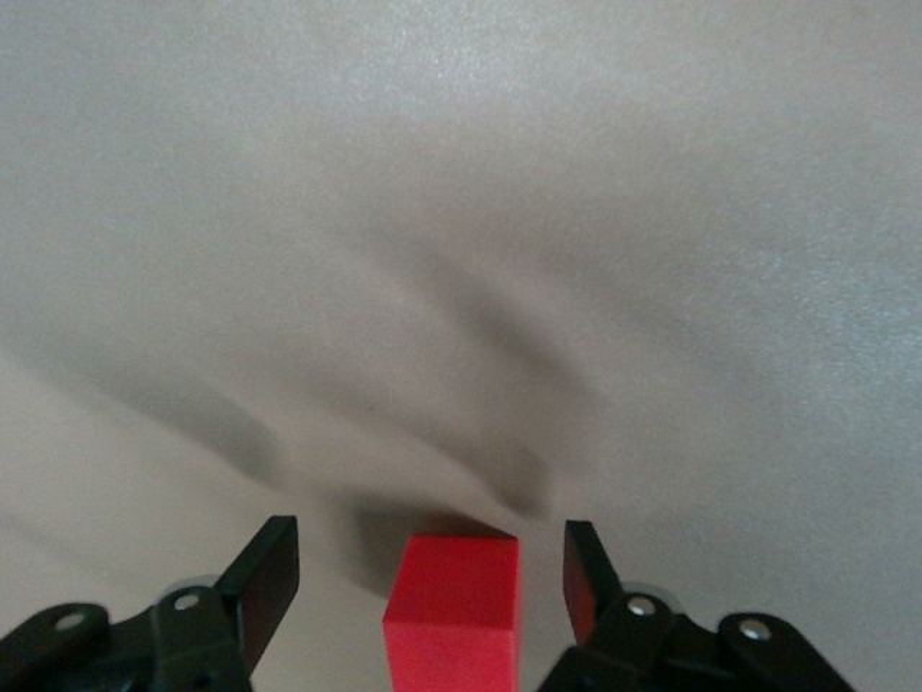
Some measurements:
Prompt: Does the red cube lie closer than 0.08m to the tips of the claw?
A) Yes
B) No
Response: A)

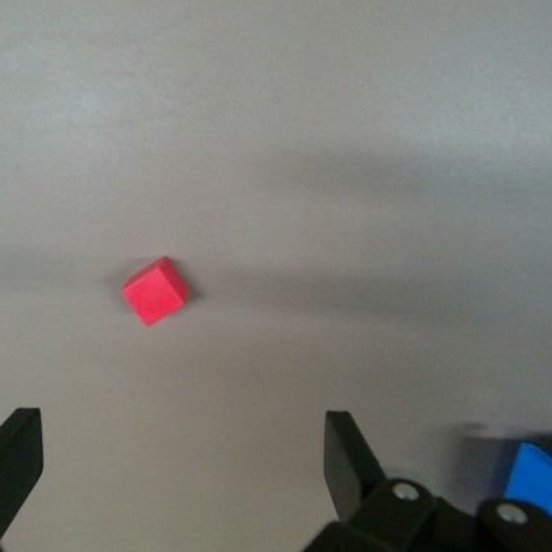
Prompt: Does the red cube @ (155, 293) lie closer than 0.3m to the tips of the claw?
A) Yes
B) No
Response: A)

